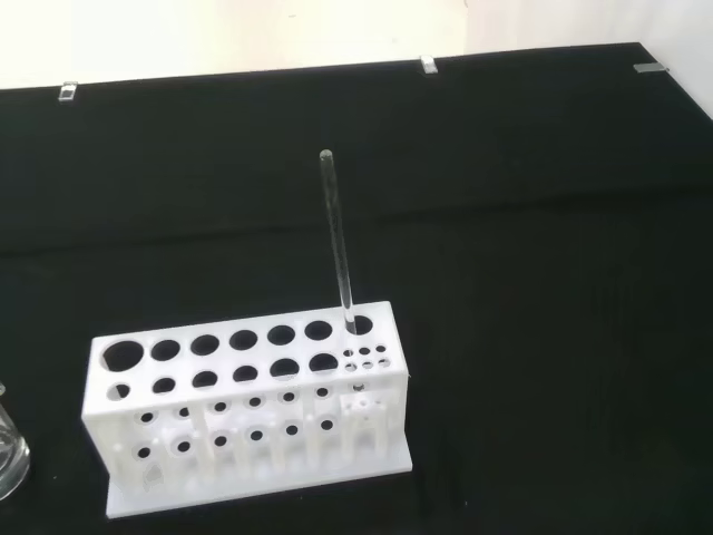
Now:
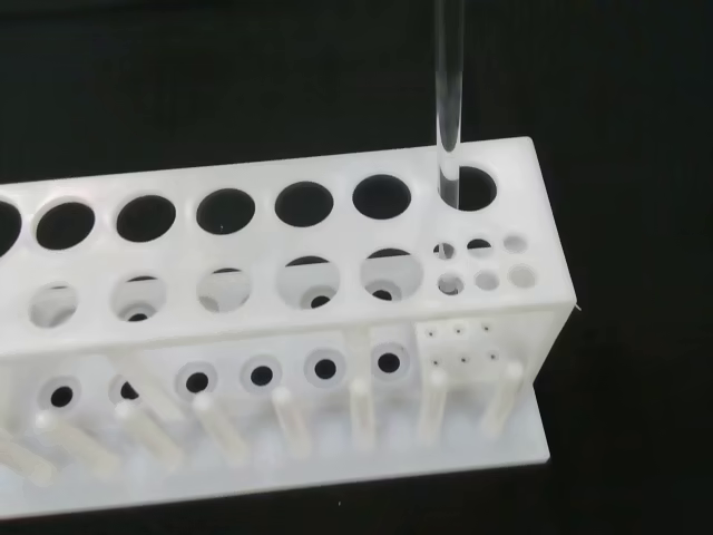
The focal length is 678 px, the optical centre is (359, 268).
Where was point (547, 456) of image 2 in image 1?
[411, 466]
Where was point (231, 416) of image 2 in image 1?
[240, 456]
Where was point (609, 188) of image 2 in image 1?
[447, 329]
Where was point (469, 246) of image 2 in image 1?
[360, 351]
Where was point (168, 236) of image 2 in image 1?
[216, 352]
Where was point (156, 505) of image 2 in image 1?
[201, 505]
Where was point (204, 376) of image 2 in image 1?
[224, 438]
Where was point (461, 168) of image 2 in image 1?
[355, 316]
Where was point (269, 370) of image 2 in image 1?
[260, 432]
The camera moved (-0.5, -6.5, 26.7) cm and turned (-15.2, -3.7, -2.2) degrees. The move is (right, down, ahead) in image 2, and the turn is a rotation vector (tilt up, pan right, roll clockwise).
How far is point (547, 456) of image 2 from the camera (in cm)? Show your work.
In image 1: (411, 466)
Lens distortion: small
Without the rotation = (411, 466) rotated by (15.2, 3.7, 2.2) degrees = (449, 284)
Shift in y = 284 − 456 = -172 px
Pixels from centre = 284 − 268 = 16 px
Depth = (focal length × move down − pixels from centre × move ahead) ÷ shift = (678 × (-6.5) − 16 × 26.7) ÷ (-172) = (-4407 − 427.2) ÷ (-172) = -4834.2 ÷ (-172) = 28.1 cm
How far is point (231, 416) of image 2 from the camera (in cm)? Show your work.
In image 1: (240, 456)
Lens distortion: small
Without the rotation = (240, 456) rotated by (15.2, 3.7, 2.2) degrees = (285, 267)
Shift in y = 267 − 416 = -149 px
Pixels from centre = 267 − 268 = -1 px
Depth = (focal length × move down − pixels from centre × move ahead) ÷ shift = (678 × (-6.5) − (-1) × 26.7) ÷ (-149) = (-4407 − (-26.7)) ÷ (-149) = -4380.3 ÷ (-149) = 29.4 cm
